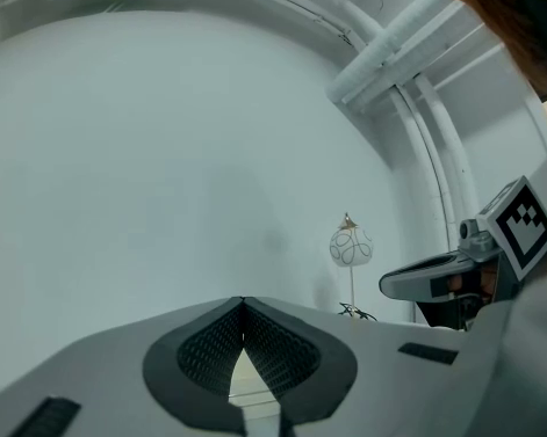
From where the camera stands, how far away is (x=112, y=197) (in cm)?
39.1

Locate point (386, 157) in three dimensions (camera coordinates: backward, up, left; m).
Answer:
(-1.236, 0.459, -0.878)

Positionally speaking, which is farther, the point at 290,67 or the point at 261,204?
the point at 290,67

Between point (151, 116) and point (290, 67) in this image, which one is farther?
point (290, 67)

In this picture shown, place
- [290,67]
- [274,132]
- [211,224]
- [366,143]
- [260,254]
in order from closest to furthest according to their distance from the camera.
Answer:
[211,224] → [260,254] → [274,132] → [290,67] → [366,143]

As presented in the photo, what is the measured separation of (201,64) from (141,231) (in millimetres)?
822

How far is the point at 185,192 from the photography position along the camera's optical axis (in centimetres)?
50.9

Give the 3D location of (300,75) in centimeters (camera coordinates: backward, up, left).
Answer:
(-95.2, 91.2, -20.7)

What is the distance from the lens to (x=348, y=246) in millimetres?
489

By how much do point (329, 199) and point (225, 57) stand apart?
0.917m

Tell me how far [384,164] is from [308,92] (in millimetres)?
747

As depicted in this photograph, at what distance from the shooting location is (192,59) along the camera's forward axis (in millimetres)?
607

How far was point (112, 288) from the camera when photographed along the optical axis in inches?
13.87

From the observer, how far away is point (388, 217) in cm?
106.7

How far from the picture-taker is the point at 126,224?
0.404 metres

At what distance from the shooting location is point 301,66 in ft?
3.263

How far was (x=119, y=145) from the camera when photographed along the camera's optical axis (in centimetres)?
41.7

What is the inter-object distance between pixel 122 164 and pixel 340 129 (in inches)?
44.62

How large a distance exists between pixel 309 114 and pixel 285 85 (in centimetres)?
21.9

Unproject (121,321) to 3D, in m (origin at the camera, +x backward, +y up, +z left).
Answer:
(-0.345, -0.310, 0.423)

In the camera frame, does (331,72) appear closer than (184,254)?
No

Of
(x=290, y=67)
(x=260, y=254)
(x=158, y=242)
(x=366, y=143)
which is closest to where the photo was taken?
(x=158, y=242)

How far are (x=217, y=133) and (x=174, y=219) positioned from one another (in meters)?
0.365
